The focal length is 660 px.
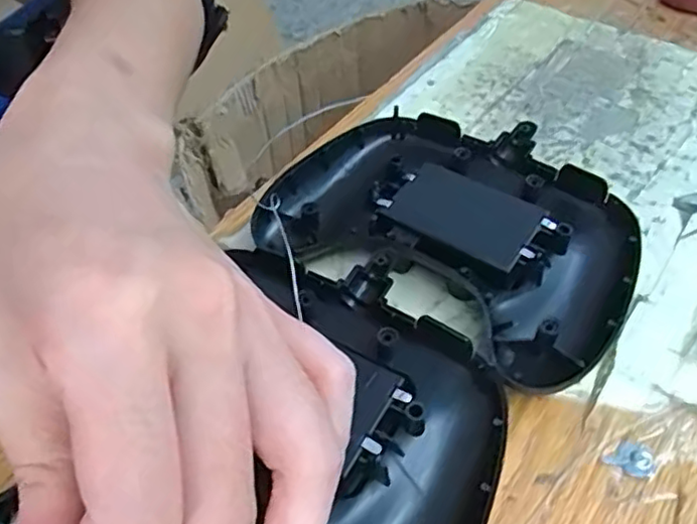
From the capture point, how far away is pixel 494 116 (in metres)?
0.295

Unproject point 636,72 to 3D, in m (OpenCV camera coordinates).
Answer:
(0.136, -0.090, 0.310)

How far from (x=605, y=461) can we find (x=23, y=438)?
0.499 feet

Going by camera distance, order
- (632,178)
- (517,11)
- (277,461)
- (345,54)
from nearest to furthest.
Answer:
(277,461), (632,178), (517,11), (345,54)

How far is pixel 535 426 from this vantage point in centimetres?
19.7

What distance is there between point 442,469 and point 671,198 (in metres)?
0.148

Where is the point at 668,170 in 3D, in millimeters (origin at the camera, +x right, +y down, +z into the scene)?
(130, -37, 267)

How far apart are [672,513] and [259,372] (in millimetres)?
120

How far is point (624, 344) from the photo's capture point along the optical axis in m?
0.211

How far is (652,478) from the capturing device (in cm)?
18.3

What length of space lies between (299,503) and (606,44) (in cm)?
28.5

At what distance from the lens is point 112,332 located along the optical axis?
0.121m

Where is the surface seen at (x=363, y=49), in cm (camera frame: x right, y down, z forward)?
(2.0, -28.4, 88.1)

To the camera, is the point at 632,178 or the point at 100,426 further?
the point at 632,178

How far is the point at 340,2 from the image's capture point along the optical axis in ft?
6.054

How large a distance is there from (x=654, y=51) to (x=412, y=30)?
582 mm

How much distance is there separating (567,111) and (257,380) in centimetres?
21.2

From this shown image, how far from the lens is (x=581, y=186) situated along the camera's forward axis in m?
0.239

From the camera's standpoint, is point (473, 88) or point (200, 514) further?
point (473, 88)

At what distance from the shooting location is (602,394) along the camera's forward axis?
200 mm

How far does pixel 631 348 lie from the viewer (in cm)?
21.0

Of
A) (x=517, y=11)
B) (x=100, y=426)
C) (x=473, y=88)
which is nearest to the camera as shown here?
(x=100, y=426)

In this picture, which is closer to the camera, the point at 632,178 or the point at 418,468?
the point at 418,468
